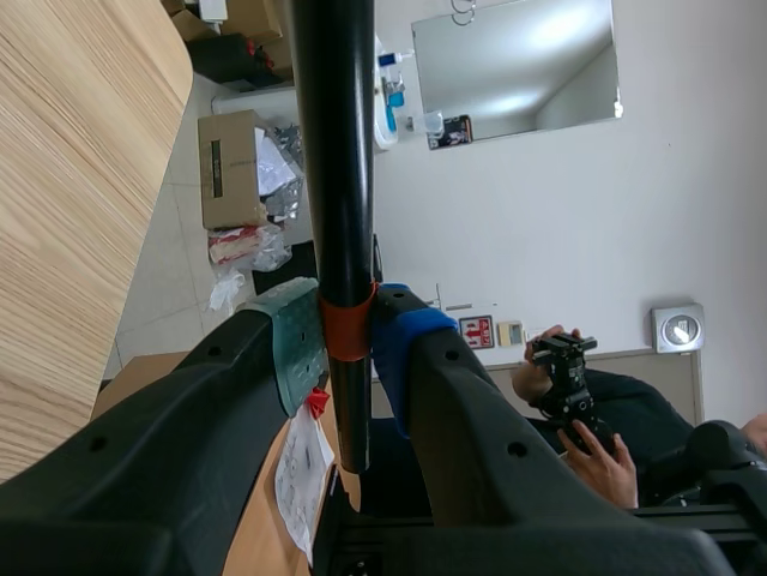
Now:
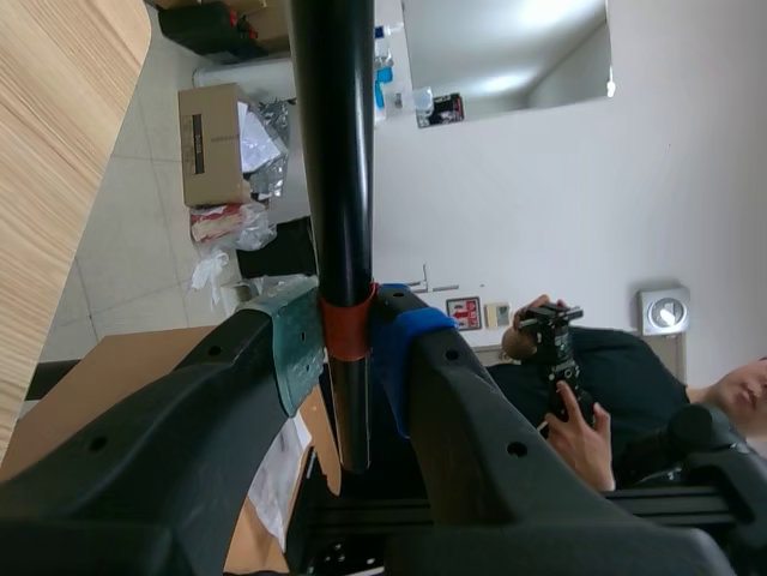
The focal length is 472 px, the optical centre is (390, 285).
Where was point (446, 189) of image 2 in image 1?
[457, 209]
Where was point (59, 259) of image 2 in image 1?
[118, 287]
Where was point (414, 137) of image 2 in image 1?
[424, 158]
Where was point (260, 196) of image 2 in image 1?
[276, 218]
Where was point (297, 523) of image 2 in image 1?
[322, 540]
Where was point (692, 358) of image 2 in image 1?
[705, 376]
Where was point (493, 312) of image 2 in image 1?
[505, 330]
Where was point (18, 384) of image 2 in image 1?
[86, 403]
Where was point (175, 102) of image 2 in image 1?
[195, 129]
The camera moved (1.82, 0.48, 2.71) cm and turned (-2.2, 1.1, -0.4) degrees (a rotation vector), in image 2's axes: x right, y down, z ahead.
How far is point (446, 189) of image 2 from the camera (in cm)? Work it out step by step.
In image 1: (457, 209)
Lens distortion: small
Without the rotation = (457, 209) rotated by (2.2, -1.1, 0.4) degrees = (449, 191)
Shift in x = 449 − 446 = 3 px, too small to triangulate
Depth by eye ≈ 217.8 cm
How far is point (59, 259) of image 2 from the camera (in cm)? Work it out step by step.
In image 1: (118, 287)
Lens distortion: small
Without the rotation = (118, 287) rotated by (2.2, -1.1, 0.4) degrees = (106, 267)
Shift in x = 106 − 59 = 47 px
Pixels from centre = 106 − 390 = -284 px
Depth = (focal length × move right − pixels from centre × move ahead) ÷ shift = (472 × 1.82 − (-284) × 2.71) ÷ 47 = (859.04 − (-769.64)) ÷ 47 = 1628.68 ÷ 47 = 34.7 cm
